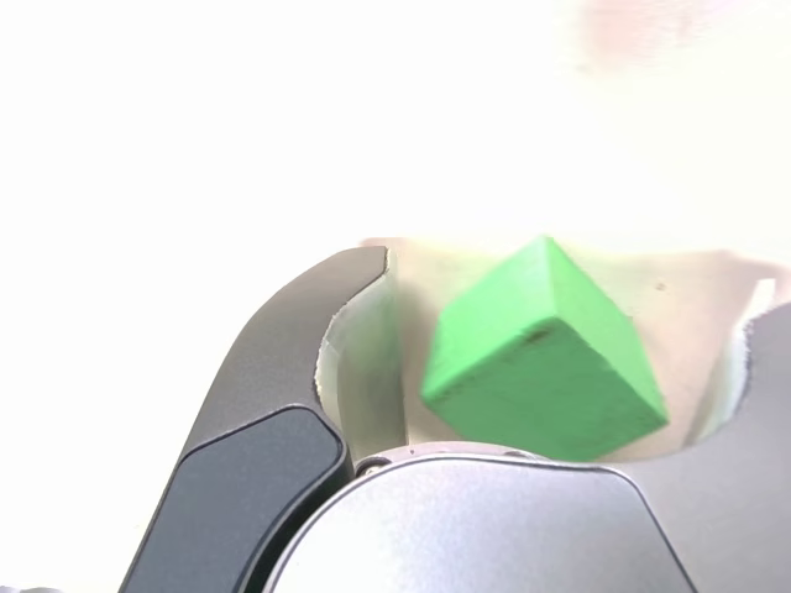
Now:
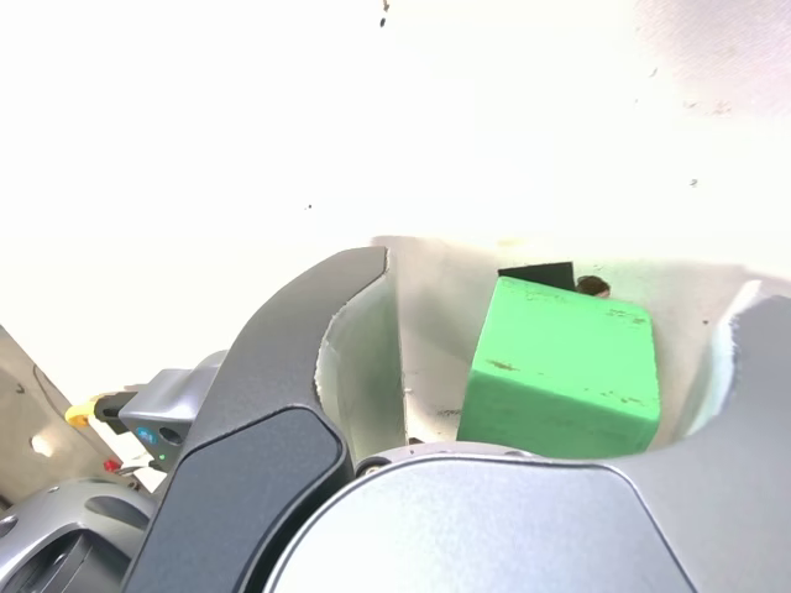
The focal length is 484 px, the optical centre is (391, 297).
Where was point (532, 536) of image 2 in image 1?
on the gripper
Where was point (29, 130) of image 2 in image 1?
out of view
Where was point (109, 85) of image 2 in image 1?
out of view
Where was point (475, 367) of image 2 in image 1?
moved
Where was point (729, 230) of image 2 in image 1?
out of view
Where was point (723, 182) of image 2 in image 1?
out of view
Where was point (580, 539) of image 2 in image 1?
on the gripper
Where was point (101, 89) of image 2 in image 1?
out of view
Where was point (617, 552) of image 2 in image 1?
on the gripper
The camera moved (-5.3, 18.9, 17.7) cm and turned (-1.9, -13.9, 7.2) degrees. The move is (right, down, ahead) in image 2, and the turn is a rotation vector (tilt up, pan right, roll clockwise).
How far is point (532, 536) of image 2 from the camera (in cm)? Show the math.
Same point in image 1: it moves with the camera, so can't triangulate
Estimated depth ≈ 5.2 cm
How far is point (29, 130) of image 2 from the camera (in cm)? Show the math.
Same point in image 1: out of view, so can't triangulate
Estimated depth ≈ 16.8 cm
